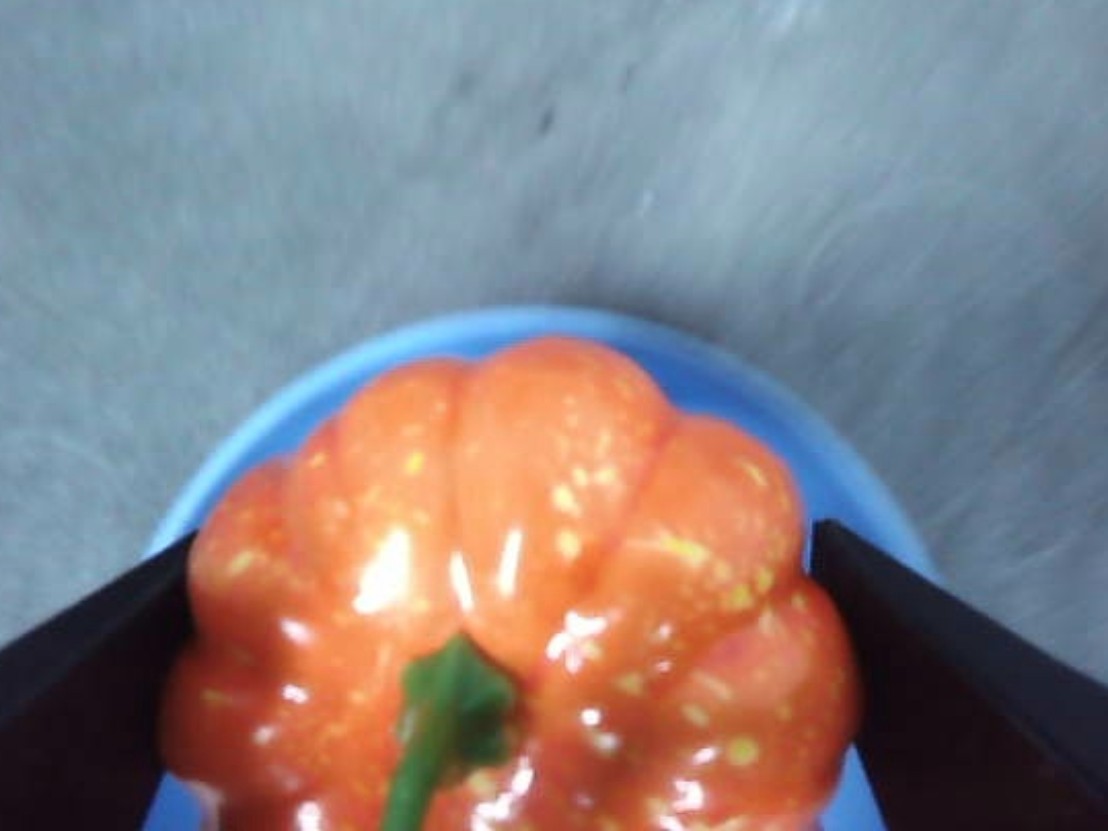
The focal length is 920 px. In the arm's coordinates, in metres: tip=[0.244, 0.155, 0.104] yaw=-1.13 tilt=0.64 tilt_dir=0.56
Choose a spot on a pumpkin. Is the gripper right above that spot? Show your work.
Pumpkin: pixel (516, 546)
Where the gripper would land: (519, 557)
Error right in the picture ~ 0.002 m
Error up in the picture ~ 0.000 m
Picture right, in the arm's axes = (cos(yaw), sin(yaw)) = (cos(-1.13), sin(-1.13)) = (0.427, -0.904)
Picture up, in the arm's axes = (-sin(yaw), cos(yaw)) = (0.904, 0.427)
Move = error right * picture right + error up * picture up = 0.002 * (0.427, -0.904) + 0.000 * (0.904, 0.427) = (0.001, -0.002) m
Target = tip + move = (0.244, 0.155) + (0.001, -0.002) = (0.245, 0.153) m
Distance to move = sqrt(0.001**2 + (-0.002)**2) = 0.002 m
Lined up (within 0.02 m)? 0.002 < 0.02, so yes
